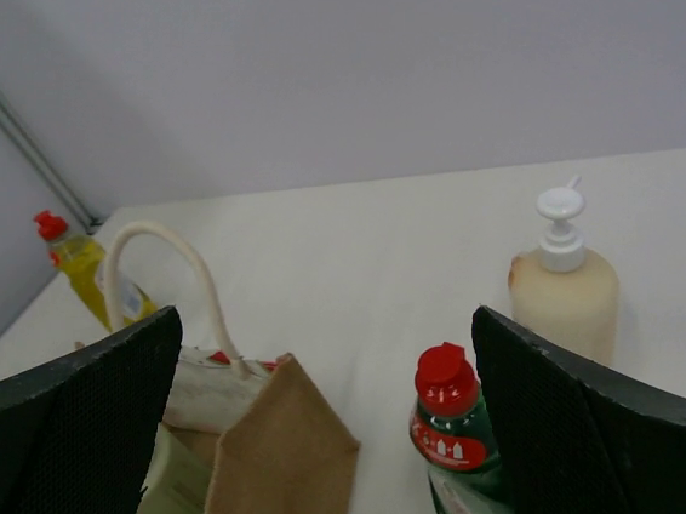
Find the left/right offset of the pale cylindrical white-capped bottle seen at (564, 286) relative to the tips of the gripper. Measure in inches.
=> Right by 6.5 in
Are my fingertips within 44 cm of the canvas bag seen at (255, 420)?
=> Yes
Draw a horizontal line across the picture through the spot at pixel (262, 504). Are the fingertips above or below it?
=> Above
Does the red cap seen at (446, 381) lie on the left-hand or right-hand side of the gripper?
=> Right
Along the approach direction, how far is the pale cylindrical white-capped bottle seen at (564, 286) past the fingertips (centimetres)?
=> About 11.3 cm
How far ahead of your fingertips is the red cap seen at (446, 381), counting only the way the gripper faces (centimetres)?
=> About 1.4 cm
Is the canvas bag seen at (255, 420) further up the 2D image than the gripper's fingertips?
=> No
